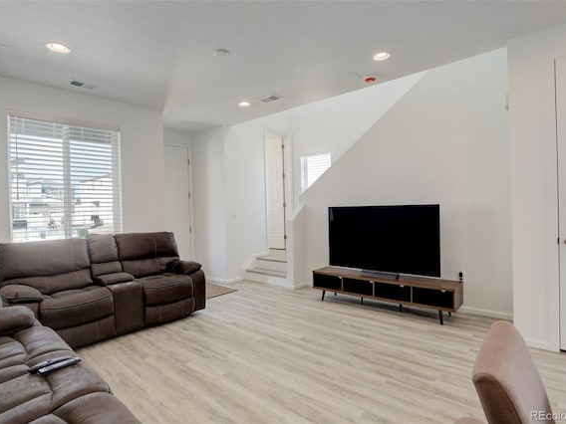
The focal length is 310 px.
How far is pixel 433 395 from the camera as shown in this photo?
83.7 inches

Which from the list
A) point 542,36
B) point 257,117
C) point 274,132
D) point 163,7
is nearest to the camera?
point 163,7

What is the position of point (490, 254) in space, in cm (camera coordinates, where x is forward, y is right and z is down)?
(356, 233, 48)

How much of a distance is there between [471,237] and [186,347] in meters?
3.34

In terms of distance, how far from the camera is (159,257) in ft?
13.5

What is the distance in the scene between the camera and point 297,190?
636 cm

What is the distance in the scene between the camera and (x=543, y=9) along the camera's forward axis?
7.78ft

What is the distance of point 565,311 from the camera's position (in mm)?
2623

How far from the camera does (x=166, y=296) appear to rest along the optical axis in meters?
3.52

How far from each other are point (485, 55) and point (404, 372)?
346cm

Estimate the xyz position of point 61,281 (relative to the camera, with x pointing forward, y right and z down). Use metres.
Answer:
(3.20, -2.32, 0.72)

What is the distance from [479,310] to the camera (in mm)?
3657

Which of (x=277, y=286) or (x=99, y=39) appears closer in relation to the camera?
(x=99, y=39)

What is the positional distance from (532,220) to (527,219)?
0.03 metres

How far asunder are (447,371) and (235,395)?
1620 mm

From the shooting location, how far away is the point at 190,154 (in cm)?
603

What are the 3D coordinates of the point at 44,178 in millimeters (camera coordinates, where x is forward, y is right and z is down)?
(3517, -2743, -384)

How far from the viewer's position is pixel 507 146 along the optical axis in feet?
11.2

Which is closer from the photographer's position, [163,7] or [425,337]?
[163,7]

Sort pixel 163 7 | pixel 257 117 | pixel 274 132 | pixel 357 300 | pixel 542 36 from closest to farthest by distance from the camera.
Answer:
pixel 163 7 → pixel 542 36 → pixel 357 300 → pixel 257 117 → pixel 274 132

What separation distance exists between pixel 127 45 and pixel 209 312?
305 centimetres

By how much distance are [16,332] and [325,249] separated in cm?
377

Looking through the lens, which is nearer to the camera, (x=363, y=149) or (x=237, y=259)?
(x=363, y=149)
